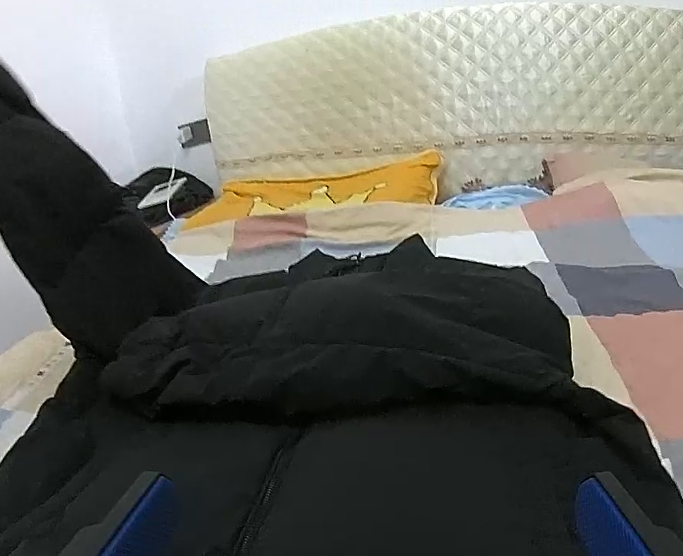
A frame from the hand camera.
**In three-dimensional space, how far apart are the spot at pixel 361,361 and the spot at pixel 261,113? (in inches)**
Close to 43.8 in.

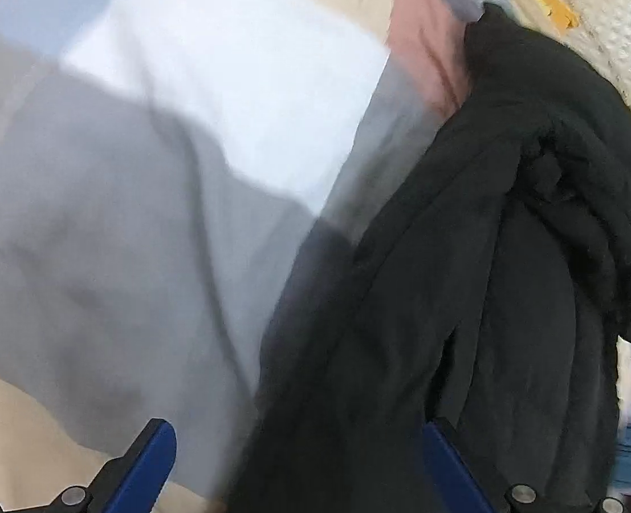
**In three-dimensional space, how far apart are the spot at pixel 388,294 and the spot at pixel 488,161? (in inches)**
Close to 3.8 in.

